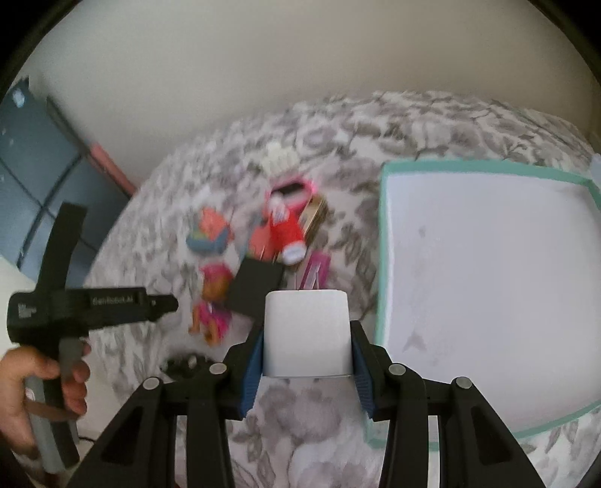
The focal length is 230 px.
Which is the far one, the surface at (x=431, y=155) or the surface at (x=493, y=220)?
Answer:
surface at (x=431, y=155)
Which is at less depth: the surface at (x=308, y=435) or the surface at (x=290, y=127)?
Answer:
surface at (x=308, y=435)
The surface at (x=381, y=288) nearer to the lens than the surface at (x=368, y=351)? (Y/N)
Answer:
N.
distance the surface at (x=431, y=155) and the surface at (x=381, y=288)
Measure in mm. No need to be exact.
Answer:
193
Tell me the distance from the viewpoint to the surface at (x=417, y=249). Measure in mm. No need to be exact.
Answer:
178
Q: distance between the surface at (x=308, y=435) and the surface at (x=290, y=127)? Measure in mm. No need to be exact.
Answer:
464
Report the point-to-point distance between the surface at (x=417, y=249) and the surface at (x=493, y=220). Measure in mm. No need to be exact.
Answer:
86
